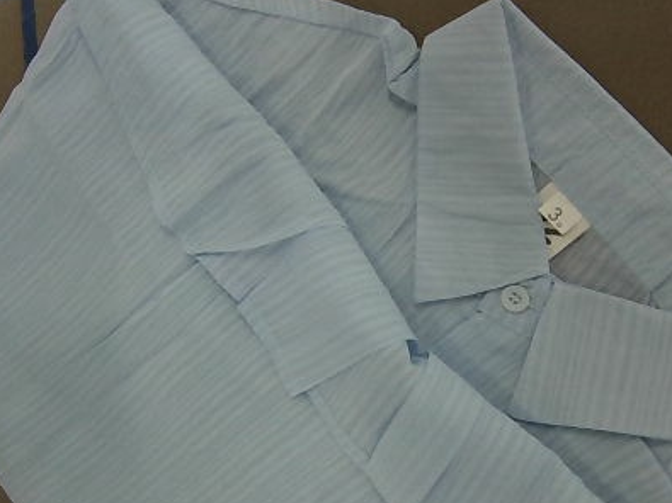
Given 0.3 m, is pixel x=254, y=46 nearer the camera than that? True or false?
False.

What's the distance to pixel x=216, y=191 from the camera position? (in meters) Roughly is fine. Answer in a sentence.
The distance between the camera and pixel x=216, y=191 comes out to 0.40 m.

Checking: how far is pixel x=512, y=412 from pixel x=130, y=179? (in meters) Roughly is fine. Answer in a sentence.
The vector from pixel x=512, y=412 to pixel x=130, y=179 has a length of 0.23 m.

